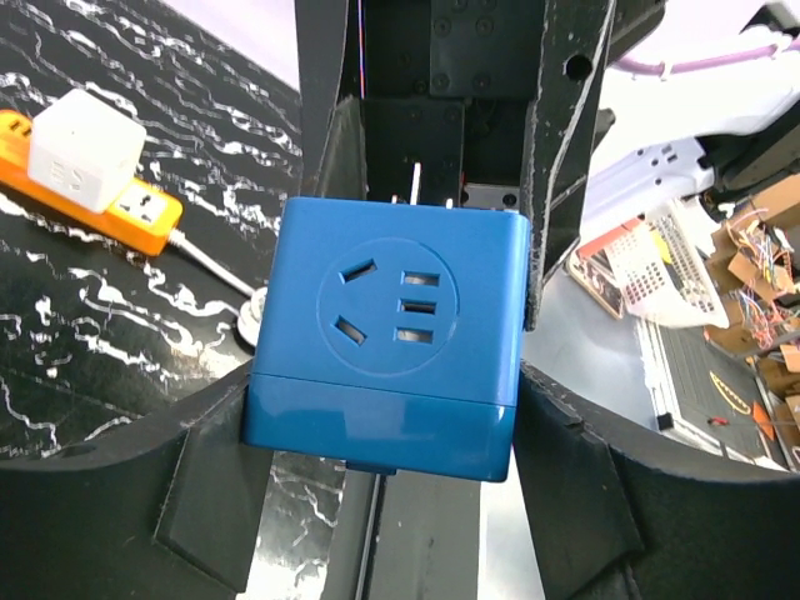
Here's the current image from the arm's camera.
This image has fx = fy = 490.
Q: In image coordinates where x increases rightward, what sign, positive or negative, does the horizontal displacement from the blue cube-shaped socket adapter to the small white plug block at <88, 146> have?
A: negative
Q: Suppose a depth-based mist overlay is applied to the picture. Which of the small white plug block at <88, 146> or the blue cube-shaped socket adapter would be hidden less by the mist?
A: the blue cube-shaped socket adapter
Q: If this photo were printed on thin paper, held up to a light and viewed from the back, on which side would the small white plug block at <88, 146> be: right or left?
A: right
Q: If a loop walks image rows from top to bottom, which of the blue cube-shaped socket adapter or the small white plug block at <88, 146> does it hit first?
A: the small white plug block
Q: Which side of the photo, bottom or top, should a crop start from so that the small white plug block at <88, 146> disappears before the blue cube-shaped socket adapter?
A: top
